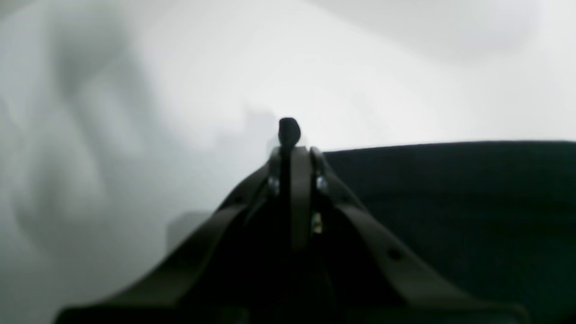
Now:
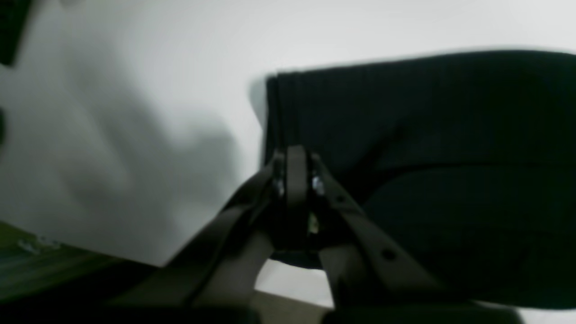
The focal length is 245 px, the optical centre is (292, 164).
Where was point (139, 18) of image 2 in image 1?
out of view
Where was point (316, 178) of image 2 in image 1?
on the gripper
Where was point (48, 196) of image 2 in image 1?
out of view
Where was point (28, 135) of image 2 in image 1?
out of view
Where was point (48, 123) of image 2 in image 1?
out of view
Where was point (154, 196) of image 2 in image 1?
out of view
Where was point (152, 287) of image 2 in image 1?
on the gripper
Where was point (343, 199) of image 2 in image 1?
on the gripper
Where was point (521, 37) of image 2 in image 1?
out of view
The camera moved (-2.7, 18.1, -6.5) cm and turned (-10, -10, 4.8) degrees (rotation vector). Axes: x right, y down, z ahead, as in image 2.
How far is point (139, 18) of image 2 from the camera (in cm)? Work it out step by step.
Match in image 1: out of view, so can't triangulate
Depth by eye ≈ 27.9 cm
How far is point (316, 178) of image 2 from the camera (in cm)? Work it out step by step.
Match in image 1: it moves with the camera, so can't triangulate
Depth by eye ≈ 9.7 cm
